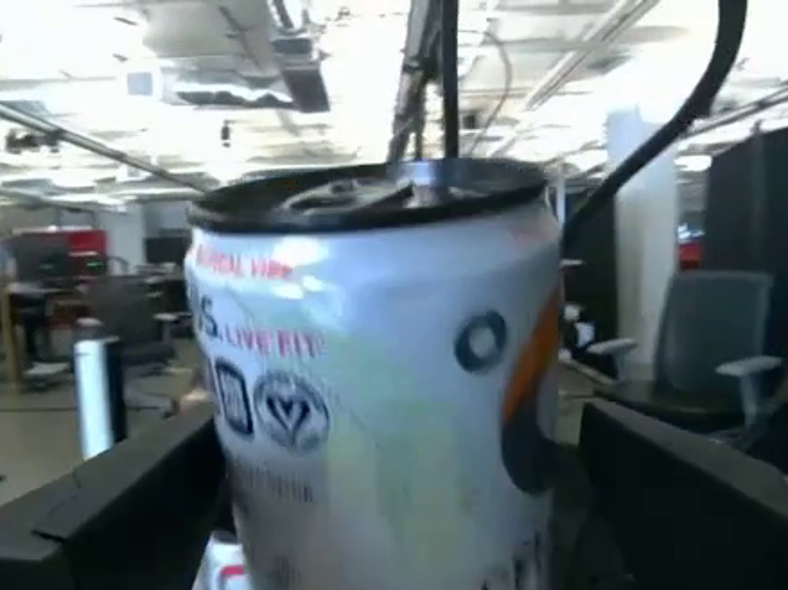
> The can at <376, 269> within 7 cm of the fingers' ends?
yep
